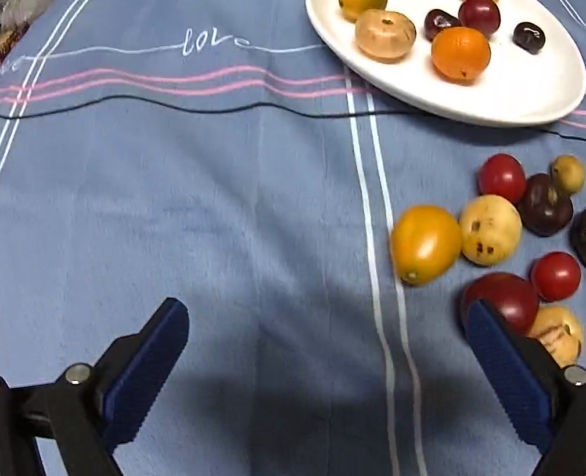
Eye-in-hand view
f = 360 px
Need depth of point [290, 85] from the camera.
Options: 0.89 meters | 0.24 meters | 1.71 meters | 0.46 meters
=> 0.24 meters
i need the depth for point [103, 143]
Options: 0.13 meters | 0.22 meters | 0.39 meters
=> 0.22 meters
What is the distance between the camera and point [542, 225]?
Options: 0.28 meters | 0.18 meters
=> 0.18 meters
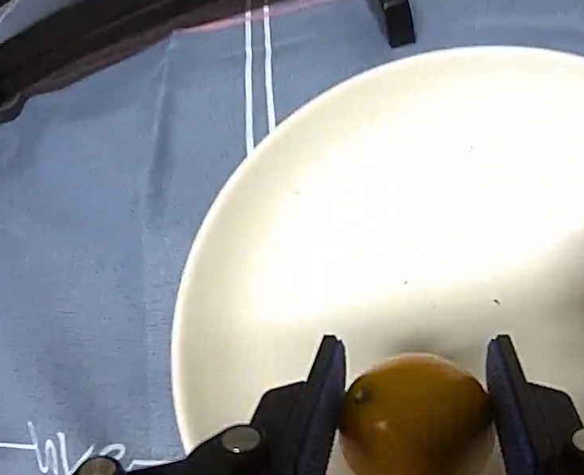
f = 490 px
Need depth of point [527, 197] from the camera.
Options: 0.13 meters | 0.19 meters
=> 0.19 meters
i need the depth for point [561, 133]
Options: 0.19 meters | 0.41 meters | 0.28 meters
=> 0.19 meters
What is the distance between the camera and point [3, 359]?
Options: 0.36 meters | 0.56 meters | 0.23 meters
=> 0.23 meters
